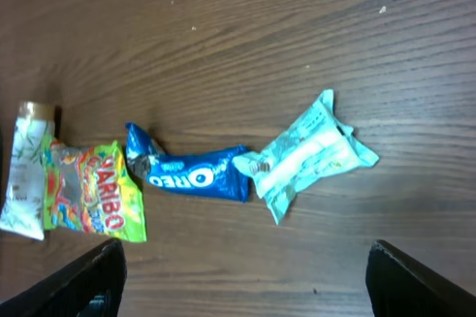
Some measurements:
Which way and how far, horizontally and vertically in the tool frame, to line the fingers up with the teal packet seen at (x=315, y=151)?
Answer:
Right: 6.2 centimetres, down: 5.3 centimetres
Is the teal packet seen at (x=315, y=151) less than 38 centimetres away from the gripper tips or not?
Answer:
Yes
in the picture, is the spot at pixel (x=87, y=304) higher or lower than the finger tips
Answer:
Lower
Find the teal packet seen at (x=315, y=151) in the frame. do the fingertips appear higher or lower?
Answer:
Lower
